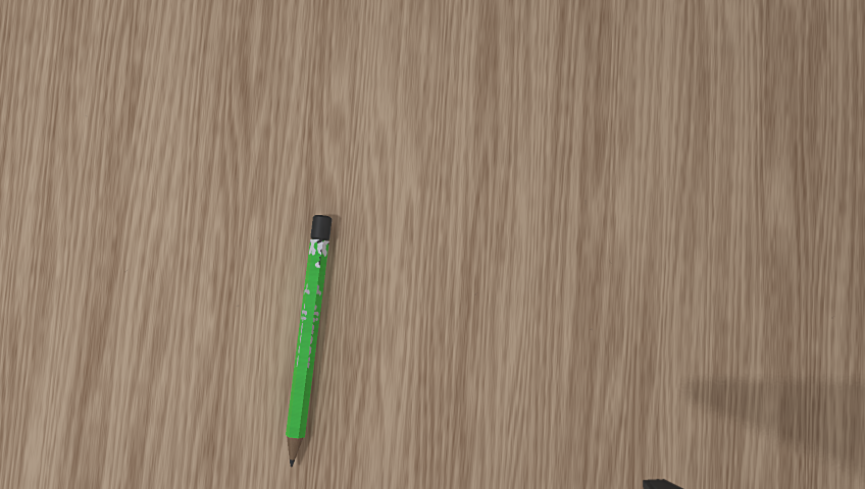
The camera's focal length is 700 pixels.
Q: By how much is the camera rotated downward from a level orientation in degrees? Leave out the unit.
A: 85
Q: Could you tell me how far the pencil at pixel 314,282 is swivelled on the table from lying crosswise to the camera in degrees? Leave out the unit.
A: 84
